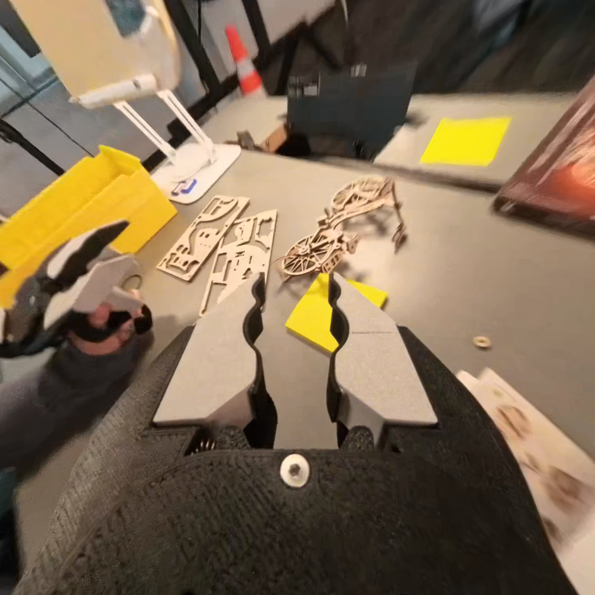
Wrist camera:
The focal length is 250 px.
Q: Distance from camera: which is greater, point x=38, y=540 or point x=72, y=533?
A: It would be point x=38, y=540.
Q: Which of point x=364, y=329 and point x=560, y=495 is at the greater distance from the camera?
A: It would be point x=560, y=495.
Q: What's farther from the viewpoint: point x=485, y=68 or point x=262, y=114?
A: Looks like point x=485, y=68.
Q: Give the depth of point x=409, y=47 relative to the camera.
A: Close to 196.3 cm.
